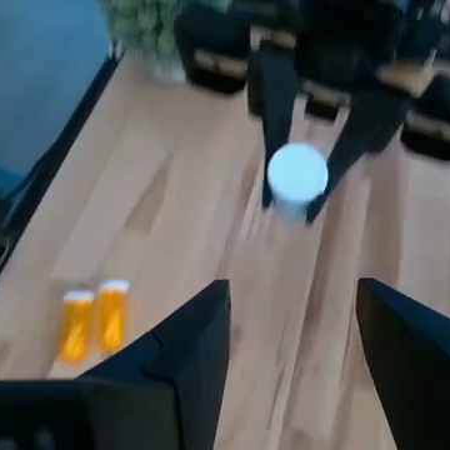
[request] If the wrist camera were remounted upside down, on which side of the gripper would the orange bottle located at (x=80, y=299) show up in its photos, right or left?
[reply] Right.
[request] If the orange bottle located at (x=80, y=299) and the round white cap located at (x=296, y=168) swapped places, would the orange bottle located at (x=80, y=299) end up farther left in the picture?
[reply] No.
